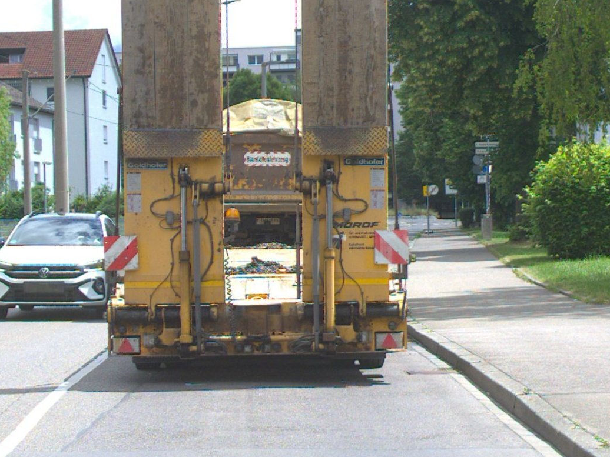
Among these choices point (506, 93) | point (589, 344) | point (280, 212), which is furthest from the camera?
point (506, 93)

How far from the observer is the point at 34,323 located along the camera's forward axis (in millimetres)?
28918

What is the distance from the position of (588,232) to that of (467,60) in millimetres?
18760

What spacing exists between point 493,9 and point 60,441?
50170mm

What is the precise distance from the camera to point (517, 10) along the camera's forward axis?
209 ft

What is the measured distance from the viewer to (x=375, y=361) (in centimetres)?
1665

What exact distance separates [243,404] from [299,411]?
0.62 meters

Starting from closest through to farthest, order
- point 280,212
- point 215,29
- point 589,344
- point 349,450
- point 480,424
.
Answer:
point 349,450 → point 480,424 → point 215,29 → point 589,344 → point 280,212

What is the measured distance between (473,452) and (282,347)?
371cm

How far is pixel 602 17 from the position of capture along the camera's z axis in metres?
31.2

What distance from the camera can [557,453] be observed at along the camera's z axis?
13.1m

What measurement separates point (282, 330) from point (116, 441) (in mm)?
3067

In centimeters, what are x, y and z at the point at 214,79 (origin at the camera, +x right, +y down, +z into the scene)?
(-74, -120, 1634)

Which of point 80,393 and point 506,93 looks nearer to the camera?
point 80,393

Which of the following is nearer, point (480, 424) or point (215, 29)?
point (480, 424)

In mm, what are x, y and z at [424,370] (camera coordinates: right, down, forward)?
(1169, 1374, 19716)

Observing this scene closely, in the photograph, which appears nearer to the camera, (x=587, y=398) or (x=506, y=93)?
(x=587, y=398)

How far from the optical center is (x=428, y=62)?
63.5 m

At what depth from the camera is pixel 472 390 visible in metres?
17.3

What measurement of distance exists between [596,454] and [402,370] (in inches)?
238

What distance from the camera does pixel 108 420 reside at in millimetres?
14996

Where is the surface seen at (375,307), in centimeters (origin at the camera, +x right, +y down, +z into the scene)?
(57, 64, 1648)

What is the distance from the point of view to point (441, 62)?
209ft
